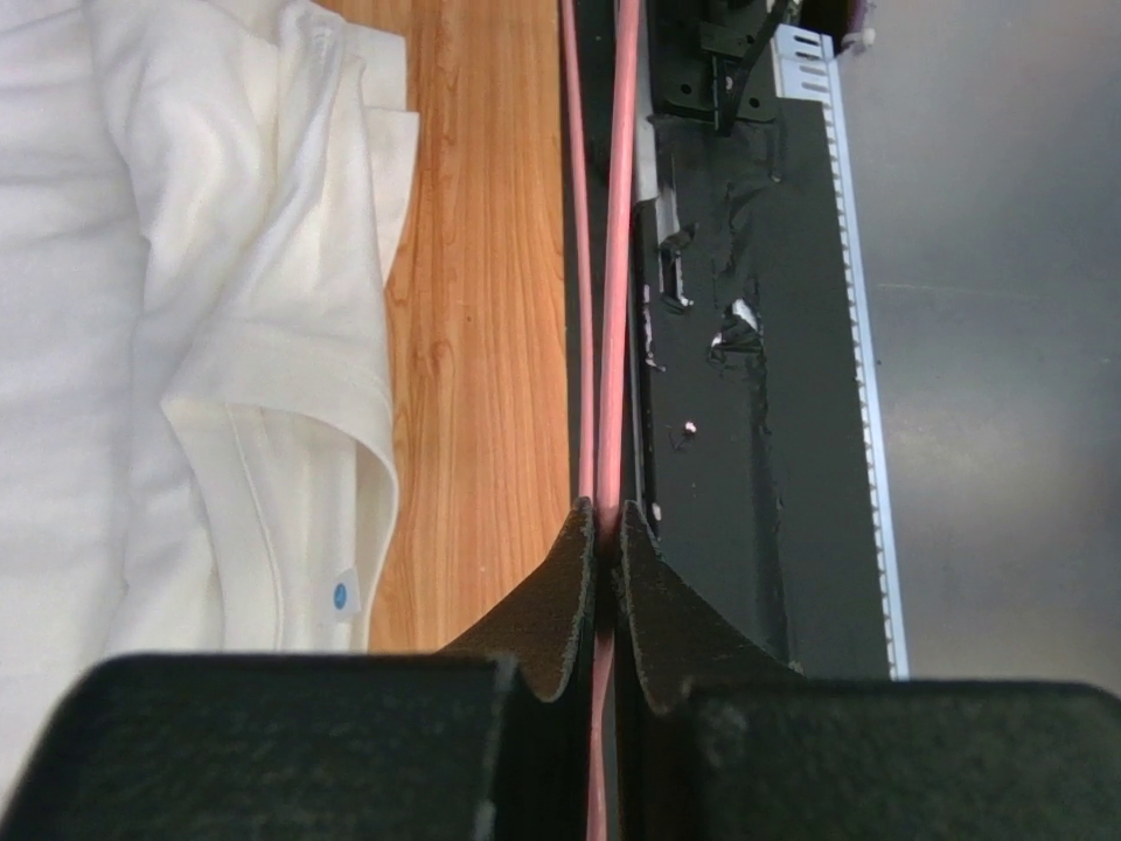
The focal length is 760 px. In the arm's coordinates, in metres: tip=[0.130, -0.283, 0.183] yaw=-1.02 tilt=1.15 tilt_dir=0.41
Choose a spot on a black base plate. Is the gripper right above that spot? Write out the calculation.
Black base plate: pixel (750, 384)
Where the gripper would land: (479, 576)
Error right in the picture: about 0.127 m
Error up in the picture: about 0.096 m
Picture right, in the arm's axes = (cos(yaw), sin(yaw)) = (cos(-1.02), sin(-1.02)) = (0.523, -0.852)
Picture up, in the arm's axes = (-sin(yaw), cos(yaw)) = (0.852, 0.523)
Move = error right * picture right + error up * picture up = 0.127 * (0.523, -0.852) + 0.096 * (0.852, 0.523) = (0.148, -0.058) m
Target = tip + move = (0.130, -0.283) + (0.148, -0.058) = (0.278, -0.341) m
Length of the move = sqrt(0.148^2 + (-0.058)^2) = 0.159 m
Lined up (within 0.02 m)? 0.159 >= 0.02, so no
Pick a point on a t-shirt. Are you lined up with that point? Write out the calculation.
T-shirt: pixel (12, 351)
Where the gripper would land: (479, 576)
Error right in the picture: about -0.169 m
Error up in the picture: about 0.070 m
Picture right, in the arm's axes = (cos(yaw), sin(yaw)) = (cos(-1.02), sin(-1.02)) = (0.523, -0.852)
Picture up, in the arm's axes = (-sin(yaw), cos(yaw)) = (0.852, 0.523)
Move = error right * picture right + error up * picture up = -0.169 * (0.523, -0.852) + 0.070 * (0.852, 0.523) = (-0.029, 0.181) m
Target = tip + move = (0.130, -0.283) + (-0.029, 0.181) = (0.101, -0.102) m
Length of the move = sqrt((-0.029)^2 + 0.181^2) = 0.183 m
Lined up (within 0.02 m)? 0.183 >= 0.02, so no
